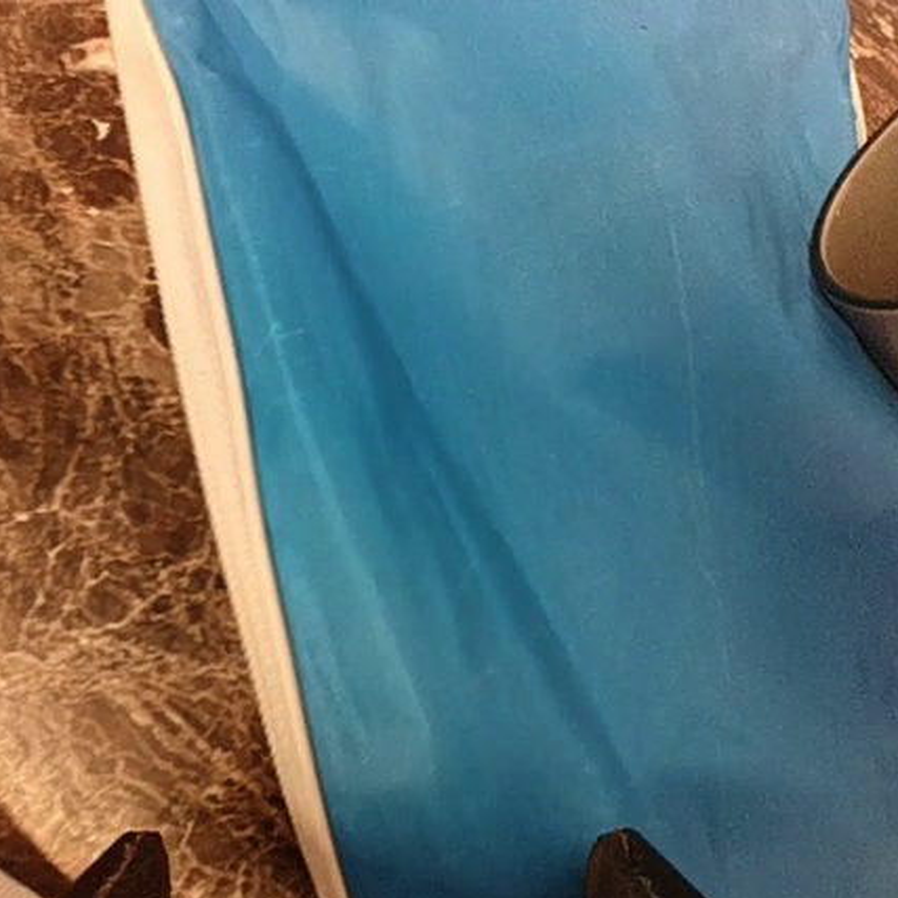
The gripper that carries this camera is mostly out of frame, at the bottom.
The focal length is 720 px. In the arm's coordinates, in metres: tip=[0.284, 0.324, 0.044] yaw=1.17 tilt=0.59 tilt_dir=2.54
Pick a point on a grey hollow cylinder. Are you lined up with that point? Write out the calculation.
Grey hollow cylinder: pixel (896, 221)
Going straight down, the gripper lands at: (376, 866)
Gap right in the image ≈ 0.108 m
Gap up in the image ≈ 0.111 m
Image right, in the arm's axes = (cos(yaw), sin(yaw)) = (cos(1.17), sin(1.17)) = (0.390, 0.921)
Image up, in the arm's axes = (-sin(yaw), cos(yaw)) = (-0.921, 0.390)
Move = gap right × image right + gap up × image up = 0.108 × (0.390, 0.921) + 0.111 × (-0.921, 0.390) = (-0.060, 0.143) m
Target = tip + move = (0.284, 0.324) + (-0.060, 0.143) = (0.224, 0.467) m
Distance to move = √((-0.060)² + 0.143²) = 0.155 m
Lined up (within 0.02 m)? 0.155 ≥ 0.02, so no
